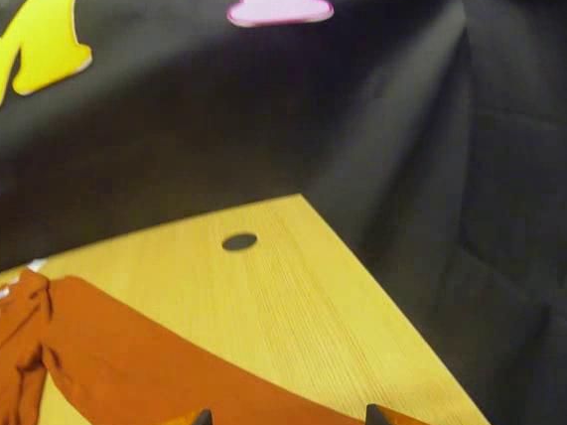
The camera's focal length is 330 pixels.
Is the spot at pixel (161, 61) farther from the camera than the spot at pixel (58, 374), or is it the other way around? spot at pixel (161, 61)
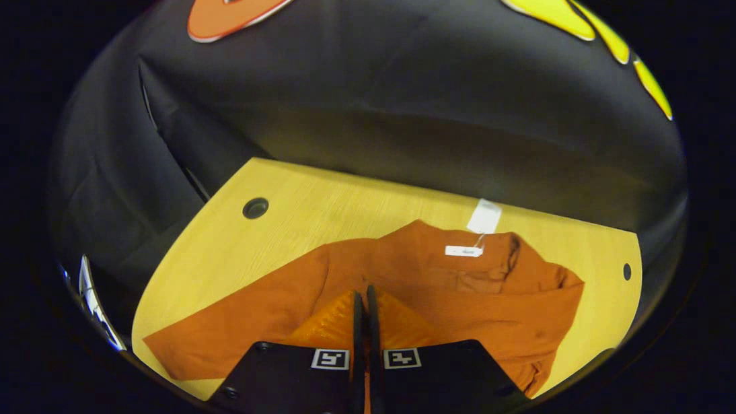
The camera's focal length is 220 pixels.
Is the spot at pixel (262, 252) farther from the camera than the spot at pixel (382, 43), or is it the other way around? spot at pixel (262, 252)
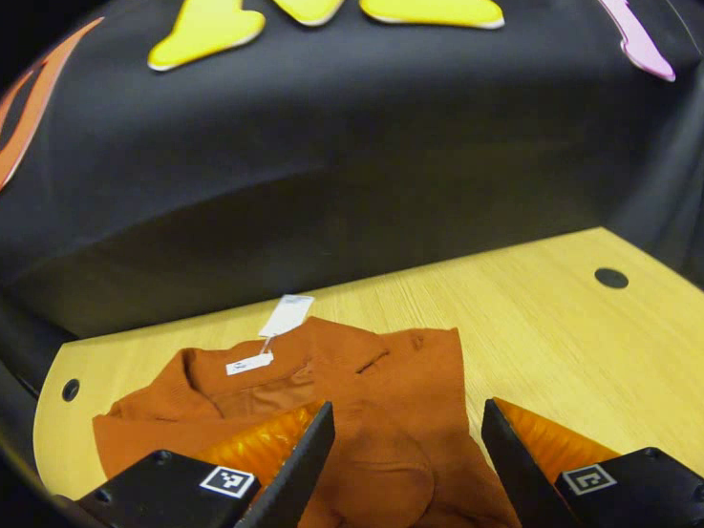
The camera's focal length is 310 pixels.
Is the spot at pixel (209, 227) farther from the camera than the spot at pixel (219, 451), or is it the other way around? spot at pixel (209, 227)
